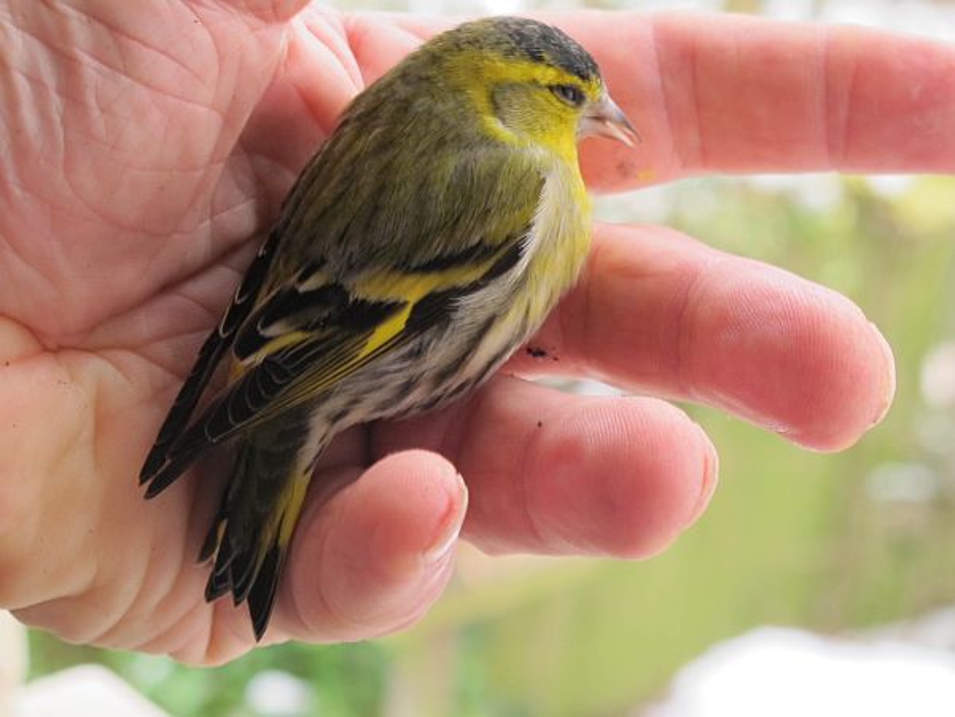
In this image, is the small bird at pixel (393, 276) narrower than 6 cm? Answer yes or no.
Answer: yes
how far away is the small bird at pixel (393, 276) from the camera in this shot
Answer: about 24.4 cm
